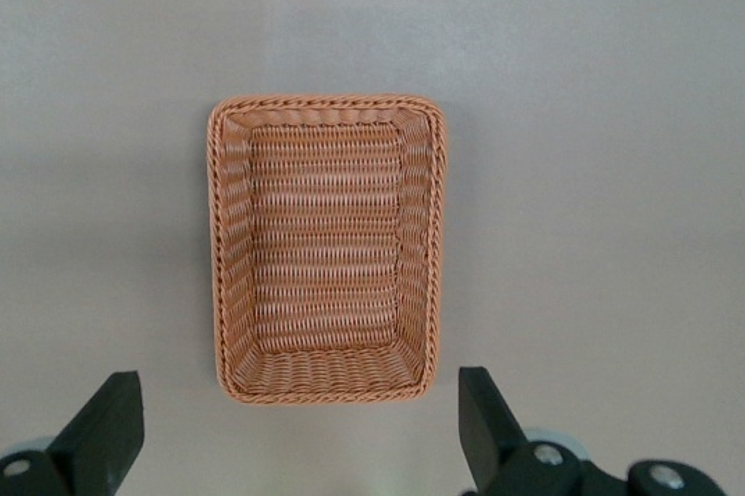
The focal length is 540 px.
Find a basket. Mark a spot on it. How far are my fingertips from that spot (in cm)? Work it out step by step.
Where the fingertips would meet: at (301, 378), depth ~ 16.4 cm
Basket: at (327, 250), depth ~ 62.6 cm
Ahead = object depth - fingertip depth = 62.6 - 16.4 = 46.2 cm
Right of the fingertips ~ 0.0 cm
Down from the fingertips ~ 1.9 cm
Total distance = sqrt(ahead**2 + right**2 + down**2) = sqrt(46.2**2 + 0.0**2 + 1.9**2) = 46.2 cm
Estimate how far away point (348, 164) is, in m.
0.609
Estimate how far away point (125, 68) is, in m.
0.593
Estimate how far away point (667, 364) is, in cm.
67.0
